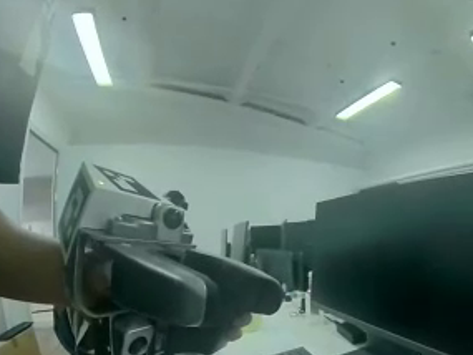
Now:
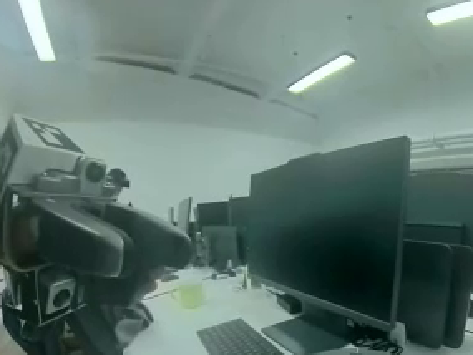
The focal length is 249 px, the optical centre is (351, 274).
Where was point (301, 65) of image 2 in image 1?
[348, 92]
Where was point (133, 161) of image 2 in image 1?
[188, 184]
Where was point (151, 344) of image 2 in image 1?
out of view
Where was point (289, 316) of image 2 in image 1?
[352, 346]
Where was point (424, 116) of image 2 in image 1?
[472, 140]
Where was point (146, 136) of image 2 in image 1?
[202, 161]
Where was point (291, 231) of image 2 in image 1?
[363, 262]
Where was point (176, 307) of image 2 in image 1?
hidden
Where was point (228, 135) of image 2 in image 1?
[279, 161]
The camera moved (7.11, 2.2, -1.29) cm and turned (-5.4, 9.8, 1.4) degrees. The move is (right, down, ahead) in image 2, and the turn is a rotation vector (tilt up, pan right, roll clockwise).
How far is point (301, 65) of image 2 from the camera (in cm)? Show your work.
Match in image 1: (348, 92)
Lens distortion: too large to triangulate
Depth ≈ 312.1 cm
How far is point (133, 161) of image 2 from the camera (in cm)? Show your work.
Match in image 1: (188, 184)
Lens distortion: too large to triangulate
Depth ≈ 259.9 cm
